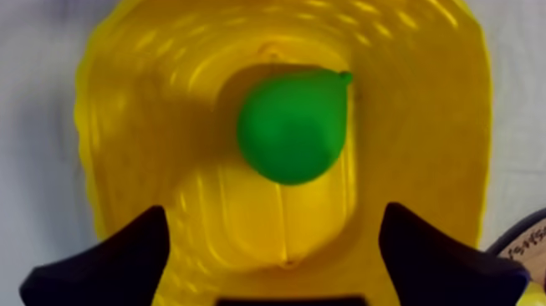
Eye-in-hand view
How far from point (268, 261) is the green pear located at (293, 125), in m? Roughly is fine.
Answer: 0.11 metres.
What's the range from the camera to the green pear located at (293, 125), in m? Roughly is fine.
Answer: 0.20 metres.
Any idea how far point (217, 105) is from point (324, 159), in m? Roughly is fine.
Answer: 0.08 metres.
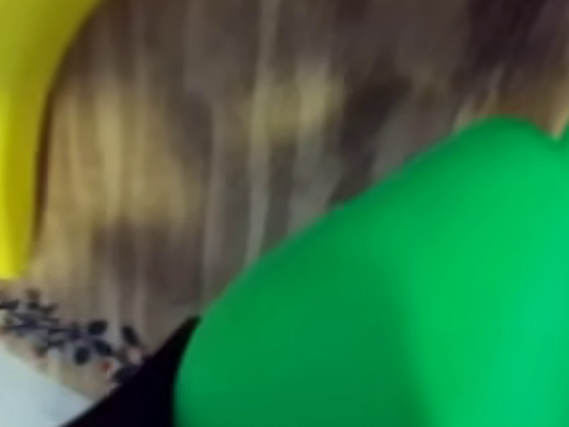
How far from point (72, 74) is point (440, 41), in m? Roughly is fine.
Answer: 0.11 metres.
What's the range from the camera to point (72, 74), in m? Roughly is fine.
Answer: 0.20 metres.
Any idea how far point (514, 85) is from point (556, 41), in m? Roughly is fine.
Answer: 0.02 metres.
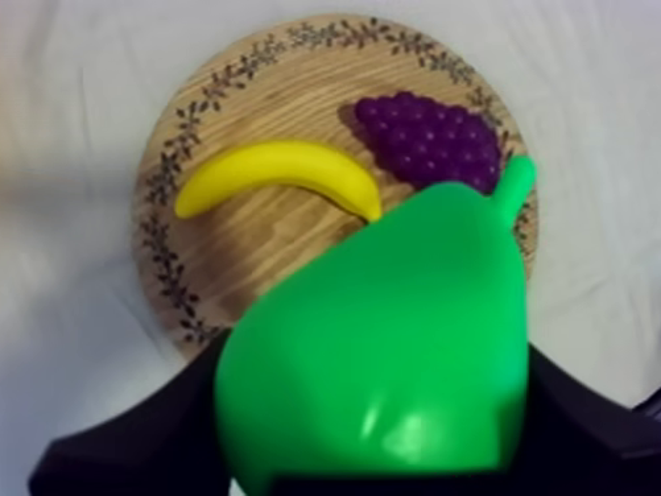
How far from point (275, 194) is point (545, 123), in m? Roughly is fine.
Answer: 0.26 metres.
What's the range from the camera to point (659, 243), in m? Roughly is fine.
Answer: 0.47 metres.
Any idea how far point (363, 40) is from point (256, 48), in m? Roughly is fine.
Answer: 0.09 metres.
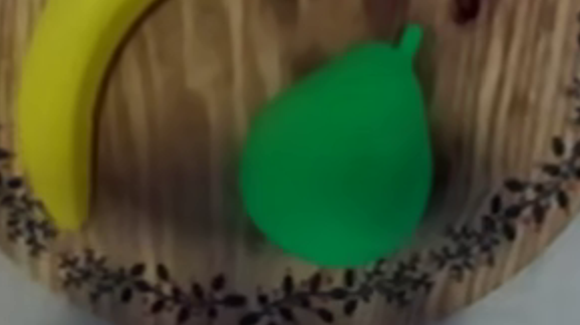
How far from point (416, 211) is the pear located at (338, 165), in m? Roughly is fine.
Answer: 0.04 metres.
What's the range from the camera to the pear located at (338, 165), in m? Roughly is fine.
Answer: 0.28 metres.
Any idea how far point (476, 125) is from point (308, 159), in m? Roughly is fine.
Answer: 0.09 metres.
